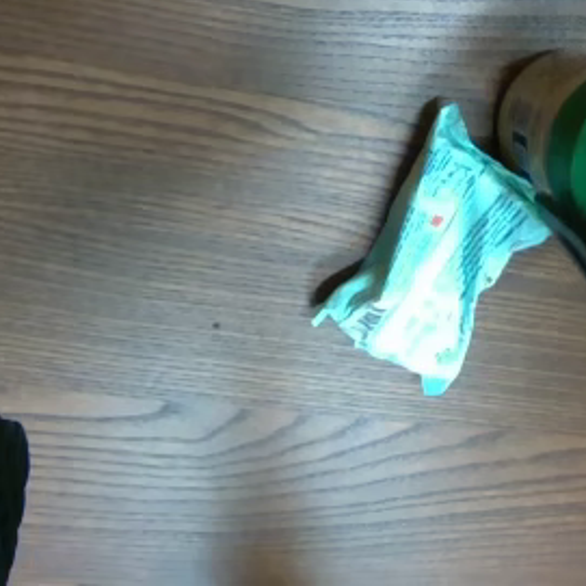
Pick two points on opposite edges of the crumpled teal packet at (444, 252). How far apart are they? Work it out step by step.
Physical span ≈ 10.9 cm
Opposite edges: (379, 358), (499, 165)
Span in pixels = √((499 - 379)² + (358 - 165)²) = 227 px
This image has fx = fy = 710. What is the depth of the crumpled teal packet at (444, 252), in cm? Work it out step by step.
Depth = focal length × physical span / span in pixels = 710 × 10.9 / 227 = 34.1 cm
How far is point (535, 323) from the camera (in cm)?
37.1
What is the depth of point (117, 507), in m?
0.371
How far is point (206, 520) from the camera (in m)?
0.381
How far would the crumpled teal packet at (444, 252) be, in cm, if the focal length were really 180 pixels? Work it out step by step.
Depth = focal length × physical span / span in pixels = 180 × 10.9 / 227 = 8.6 cm
